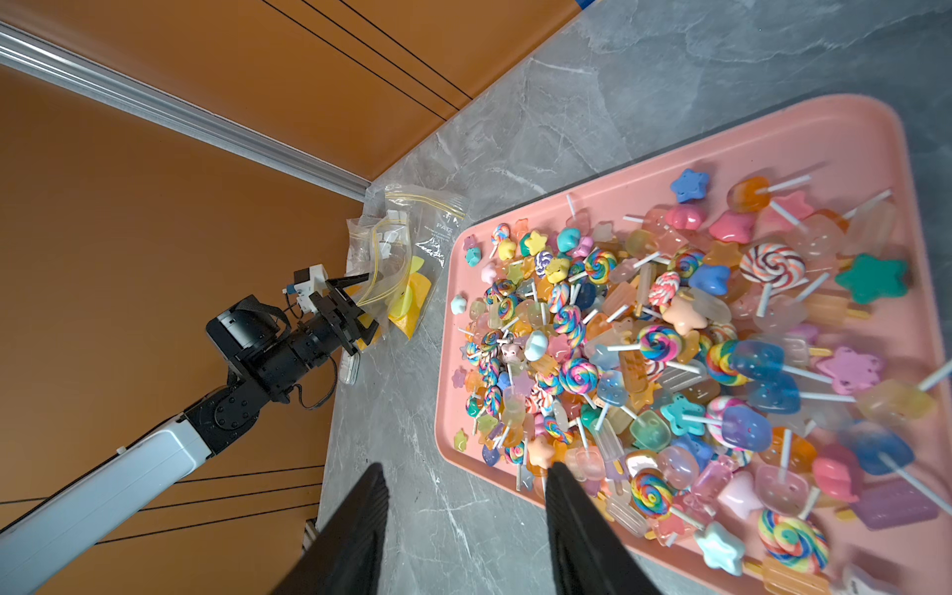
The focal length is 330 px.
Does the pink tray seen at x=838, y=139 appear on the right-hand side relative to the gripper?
yes

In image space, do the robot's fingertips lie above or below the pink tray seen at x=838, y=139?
below

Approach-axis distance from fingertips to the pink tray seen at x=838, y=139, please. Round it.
15cm

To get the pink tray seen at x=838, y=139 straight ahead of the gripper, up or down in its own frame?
up

